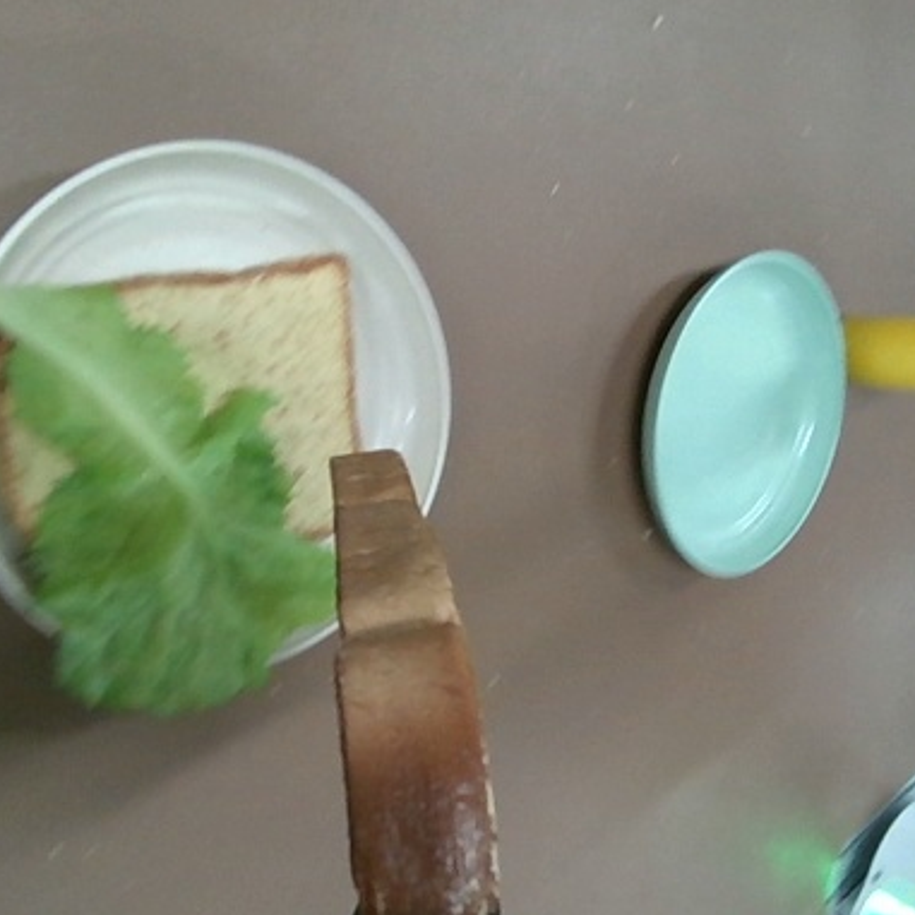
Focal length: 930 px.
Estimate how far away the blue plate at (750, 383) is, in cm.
59.3
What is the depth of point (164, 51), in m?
0.33
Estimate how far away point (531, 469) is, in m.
0.50
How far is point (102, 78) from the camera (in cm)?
32.2
